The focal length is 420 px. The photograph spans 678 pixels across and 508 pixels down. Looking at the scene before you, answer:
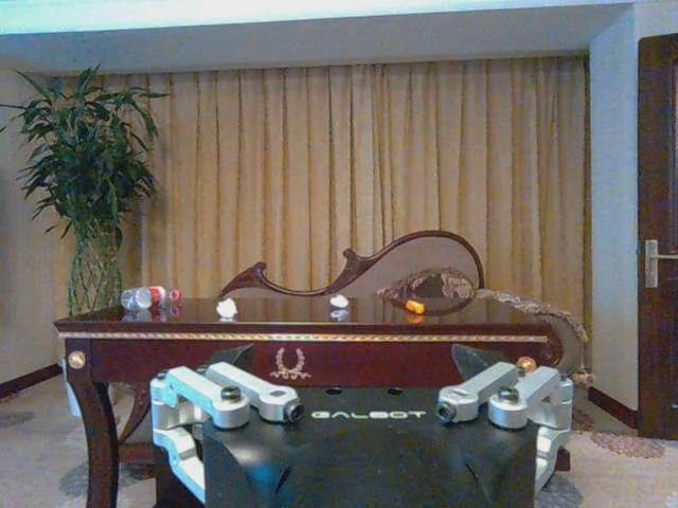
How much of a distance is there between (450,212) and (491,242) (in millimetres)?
370

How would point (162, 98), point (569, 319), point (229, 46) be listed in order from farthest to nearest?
point (162, 98)
point (229, 46)
point (569, 319)

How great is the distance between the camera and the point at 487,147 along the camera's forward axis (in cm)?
303.2

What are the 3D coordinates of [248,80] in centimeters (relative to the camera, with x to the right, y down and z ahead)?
(-65.6, -134.0, 313.6)

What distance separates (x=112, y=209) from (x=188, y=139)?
3.246 feet

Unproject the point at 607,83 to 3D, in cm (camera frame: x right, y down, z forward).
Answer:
(158.7, -101.5, 239.2)

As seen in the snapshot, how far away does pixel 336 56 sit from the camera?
2852 millimetres

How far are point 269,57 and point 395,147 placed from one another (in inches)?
42.93

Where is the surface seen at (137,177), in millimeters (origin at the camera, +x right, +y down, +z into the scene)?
(-1224, -495, 2554)

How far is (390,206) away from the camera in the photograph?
3088 mm

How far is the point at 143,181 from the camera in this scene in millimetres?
2756

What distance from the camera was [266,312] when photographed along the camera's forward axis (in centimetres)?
110.7

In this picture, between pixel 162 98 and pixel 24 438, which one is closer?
pixel 24 438

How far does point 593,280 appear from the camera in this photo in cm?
258.4

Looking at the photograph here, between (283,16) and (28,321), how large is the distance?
276.7cm

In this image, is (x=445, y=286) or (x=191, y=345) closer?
(x=191, y=345)

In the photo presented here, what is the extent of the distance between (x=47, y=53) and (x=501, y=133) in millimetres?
3158

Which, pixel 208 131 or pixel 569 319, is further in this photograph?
pixel 208 131

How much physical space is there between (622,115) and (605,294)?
1.021m

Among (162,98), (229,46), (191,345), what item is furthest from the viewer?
(162,98)

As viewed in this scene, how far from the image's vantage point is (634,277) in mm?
2170

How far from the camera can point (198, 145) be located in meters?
3.170

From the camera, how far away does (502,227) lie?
302.7cm
